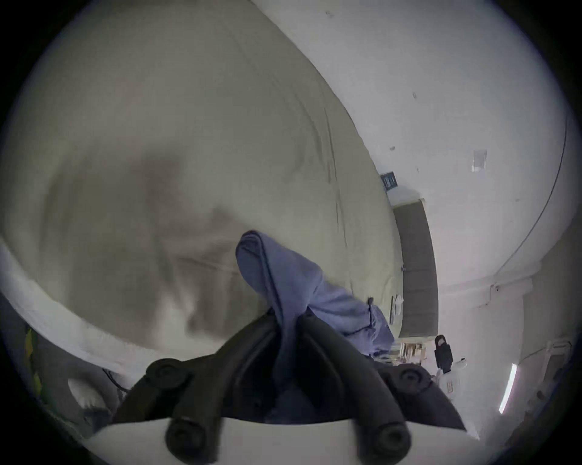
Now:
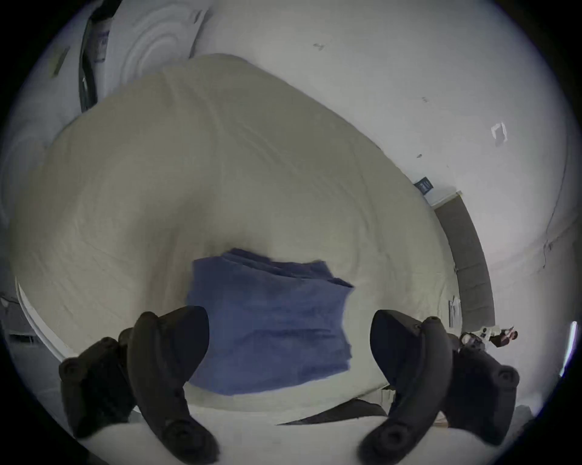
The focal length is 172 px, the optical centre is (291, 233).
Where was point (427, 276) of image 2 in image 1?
[375, 250]
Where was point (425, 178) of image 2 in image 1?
[391, 173]
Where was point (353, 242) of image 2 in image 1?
[297, 144]
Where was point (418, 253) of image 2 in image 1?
[370, 222]
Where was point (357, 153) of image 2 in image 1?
[329, 107]
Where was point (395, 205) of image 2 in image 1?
[355, 165]
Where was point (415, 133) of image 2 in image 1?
[395, 125]
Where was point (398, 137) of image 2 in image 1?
[377, 122]
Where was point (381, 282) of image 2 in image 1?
[322, 207]
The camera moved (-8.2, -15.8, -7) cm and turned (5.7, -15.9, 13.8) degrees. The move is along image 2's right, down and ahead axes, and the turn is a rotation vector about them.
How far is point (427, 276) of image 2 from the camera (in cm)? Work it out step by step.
Same point in image 1: (375, 250)
Lens distortion: too large to triangulate
Depth ~ 55.6 cm
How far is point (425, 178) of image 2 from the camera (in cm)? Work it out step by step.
Same point in image 1: (391, 173)
Lens distortion: too large to triangulate
Depth ~ 107.5 cm
